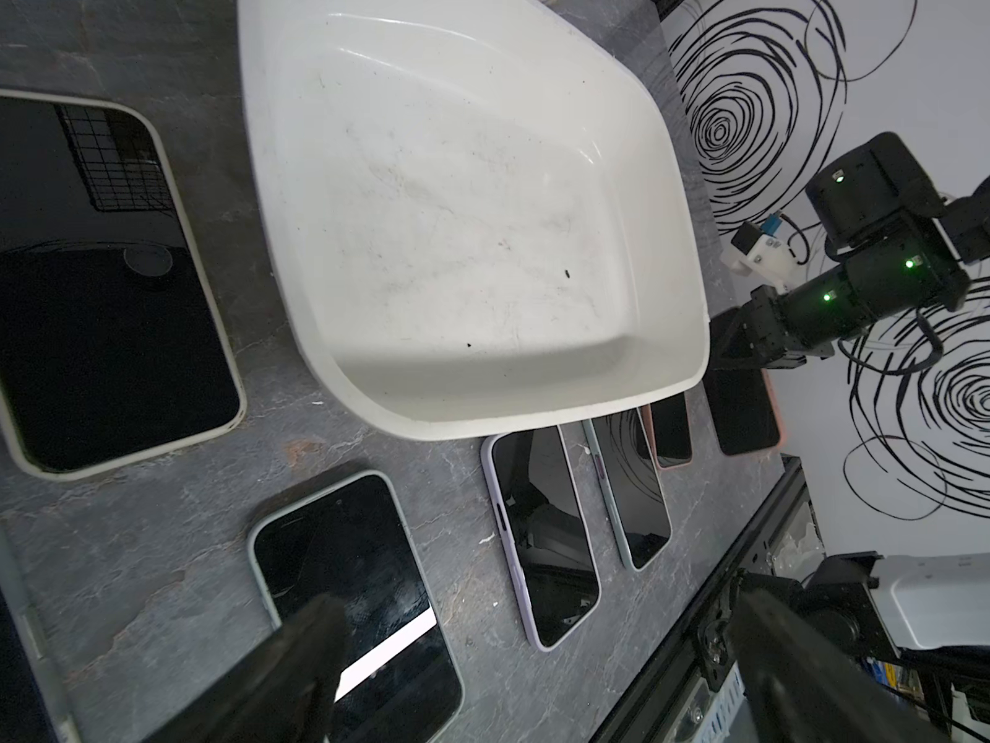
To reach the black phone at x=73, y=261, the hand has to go left.
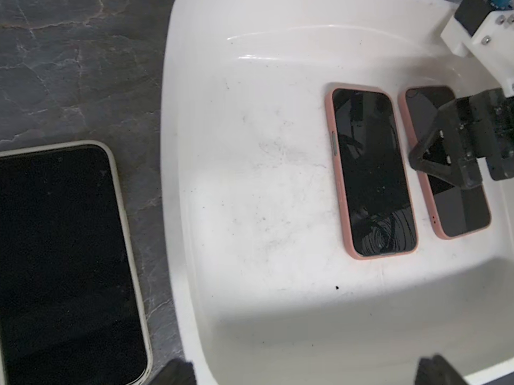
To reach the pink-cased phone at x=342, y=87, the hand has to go right.
